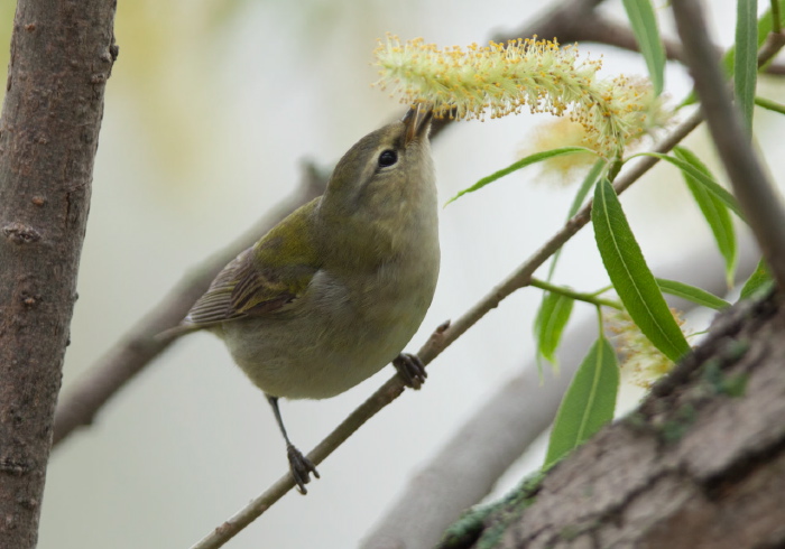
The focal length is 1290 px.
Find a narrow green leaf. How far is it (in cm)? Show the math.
Location: (634, 273)
Edge pixels: (596, 188), (674, 361)
Size in the image = √((674 − 596)² + (361 − 188)²) = 190 px
Physical size ≈ 4.0 cm
Depth = focal length × physical size ÷ size in the image = 1290 × 4.0 ÷ 190 = 27.2 cm
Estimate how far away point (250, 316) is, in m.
0.411
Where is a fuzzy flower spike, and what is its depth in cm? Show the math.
Location: (520, 86)
Edge pixels: (377, 59), (664, 115)
Size in the image = √((664 − 377)² + (115 − 59)²) = 292 px
Physical size ≈ 6.3 cm
Depth = focal length × physical size ÷ size in the image = 1290 × 6.3 ÷ 292 = 27.8 cm
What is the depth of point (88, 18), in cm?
28.0
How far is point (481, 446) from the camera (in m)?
0.418
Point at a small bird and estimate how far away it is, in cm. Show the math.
Location: (336, 279)
Edge pixels: (262, 390), (431, 111)
Size in the image = √((431 − 262)² + (390 − 111)²) = 326 px
Physical size ≈ 9.5 cm
Depth = focal length × physical size ÷ size in the image = 1290 × 9.5 ÷ 326 = 37.6 cm
